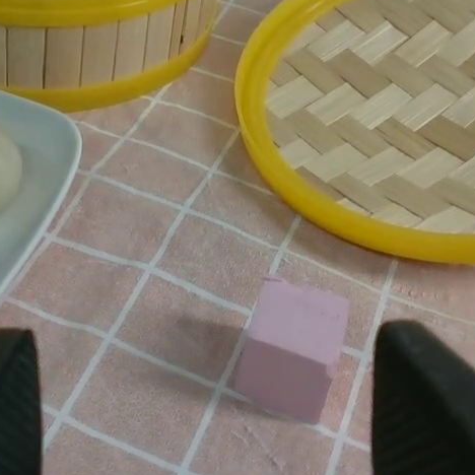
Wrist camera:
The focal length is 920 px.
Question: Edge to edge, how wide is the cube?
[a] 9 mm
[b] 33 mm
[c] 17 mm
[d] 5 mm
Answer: [b]

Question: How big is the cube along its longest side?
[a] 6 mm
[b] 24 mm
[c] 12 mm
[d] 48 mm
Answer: [d]

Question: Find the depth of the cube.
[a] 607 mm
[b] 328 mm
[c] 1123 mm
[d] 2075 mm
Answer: [b]

